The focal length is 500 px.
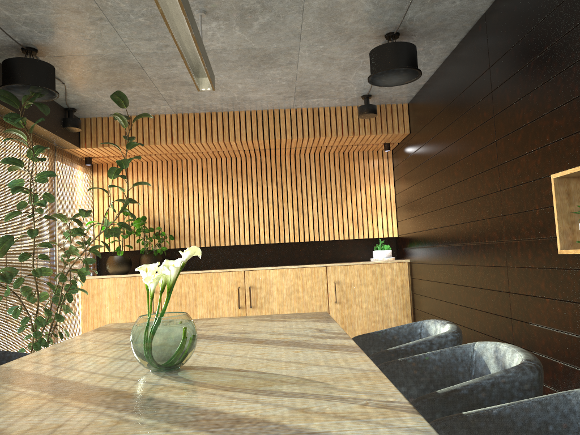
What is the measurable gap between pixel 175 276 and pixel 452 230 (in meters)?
4.10

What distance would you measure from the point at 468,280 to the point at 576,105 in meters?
2.42

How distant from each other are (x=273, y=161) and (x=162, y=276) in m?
6.01

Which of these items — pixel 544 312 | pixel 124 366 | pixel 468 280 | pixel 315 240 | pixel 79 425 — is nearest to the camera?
pixel 79 425

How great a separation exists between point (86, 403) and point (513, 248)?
3.56 metres

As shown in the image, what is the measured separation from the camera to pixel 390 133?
7110 millimetres

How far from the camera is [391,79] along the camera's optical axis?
4791 mm

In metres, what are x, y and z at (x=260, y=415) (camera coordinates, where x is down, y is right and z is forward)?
(0.59, -0.09, 1.50)

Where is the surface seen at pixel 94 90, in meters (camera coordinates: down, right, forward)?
(-1.51, -2.32, 5.96)

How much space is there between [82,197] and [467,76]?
18.7ft

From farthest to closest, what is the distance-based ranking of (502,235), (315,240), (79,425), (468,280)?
1. (315,240)
2. (468,280)
3. (502,235)
4. (79,425)

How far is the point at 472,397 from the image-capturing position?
1.93 meters

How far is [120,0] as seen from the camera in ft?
13.1

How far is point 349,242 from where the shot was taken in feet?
27.3

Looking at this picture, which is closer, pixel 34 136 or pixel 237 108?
pixel 34 136

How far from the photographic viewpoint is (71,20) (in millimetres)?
4262

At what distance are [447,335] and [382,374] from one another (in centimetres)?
109

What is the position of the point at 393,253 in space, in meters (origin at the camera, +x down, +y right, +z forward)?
(0.60, 1.72, 8.32)

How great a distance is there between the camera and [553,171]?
3528 mm

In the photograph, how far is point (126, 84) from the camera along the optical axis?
5.82 metres

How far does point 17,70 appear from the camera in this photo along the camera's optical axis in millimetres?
4535

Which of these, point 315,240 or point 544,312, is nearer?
point 544,312
